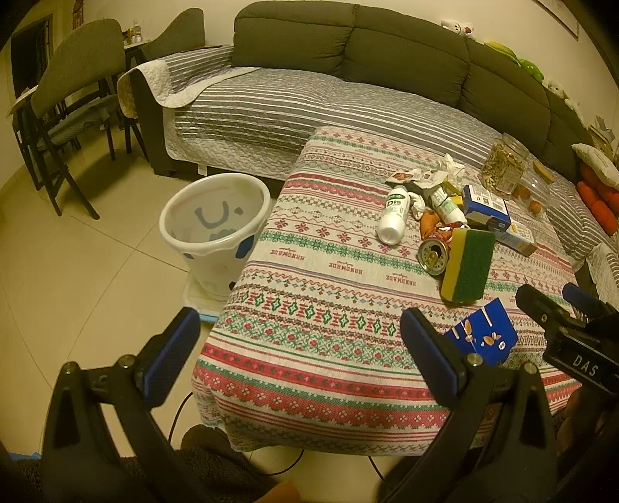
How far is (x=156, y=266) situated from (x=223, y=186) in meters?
0.394

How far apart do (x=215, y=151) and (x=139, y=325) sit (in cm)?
58.5

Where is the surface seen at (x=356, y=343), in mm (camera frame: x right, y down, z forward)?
(54, 97, 212)

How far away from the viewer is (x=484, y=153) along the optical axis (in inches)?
18.89

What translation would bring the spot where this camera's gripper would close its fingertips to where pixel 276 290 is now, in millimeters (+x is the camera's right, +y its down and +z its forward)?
(-25, 15, 117)

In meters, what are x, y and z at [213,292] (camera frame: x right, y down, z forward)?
(-0.159, 0.089, 0.412)

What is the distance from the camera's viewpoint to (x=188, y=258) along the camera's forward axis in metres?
0.327

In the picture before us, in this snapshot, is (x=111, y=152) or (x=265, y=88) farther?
(x=111, y=152)

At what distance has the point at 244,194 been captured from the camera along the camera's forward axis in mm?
430

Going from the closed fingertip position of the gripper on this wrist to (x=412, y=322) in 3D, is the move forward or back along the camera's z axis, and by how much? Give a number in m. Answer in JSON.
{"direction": "back", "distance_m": 0.036}

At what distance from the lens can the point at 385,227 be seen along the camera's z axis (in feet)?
0.937

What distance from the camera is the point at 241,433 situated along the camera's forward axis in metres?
0.173

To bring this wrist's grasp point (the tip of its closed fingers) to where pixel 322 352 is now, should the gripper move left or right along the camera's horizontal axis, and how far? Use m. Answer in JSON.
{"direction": "right", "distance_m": 0.021}

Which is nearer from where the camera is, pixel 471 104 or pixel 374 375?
pixel 374 375

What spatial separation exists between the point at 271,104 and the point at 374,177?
1.252 feet

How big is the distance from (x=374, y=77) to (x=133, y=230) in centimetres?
115.2

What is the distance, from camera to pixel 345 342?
0.213m

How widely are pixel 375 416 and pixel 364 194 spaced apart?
1.039 ft

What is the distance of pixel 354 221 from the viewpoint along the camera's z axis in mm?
328

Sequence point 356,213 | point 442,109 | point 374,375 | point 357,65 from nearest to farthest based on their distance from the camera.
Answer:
point 374,375 < point 356,213 < point 442,109 < point 357,65

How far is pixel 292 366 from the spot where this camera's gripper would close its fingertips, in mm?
99

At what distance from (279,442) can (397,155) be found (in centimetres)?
54.9

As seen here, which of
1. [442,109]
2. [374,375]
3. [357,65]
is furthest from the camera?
[357,65]

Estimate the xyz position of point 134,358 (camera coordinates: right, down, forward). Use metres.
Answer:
(-0.060, 0.041, 0.063)

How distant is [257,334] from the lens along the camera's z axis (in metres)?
0.214

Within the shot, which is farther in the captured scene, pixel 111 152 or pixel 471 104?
pixel 111 152

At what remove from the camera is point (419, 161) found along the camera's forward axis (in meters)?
0.473
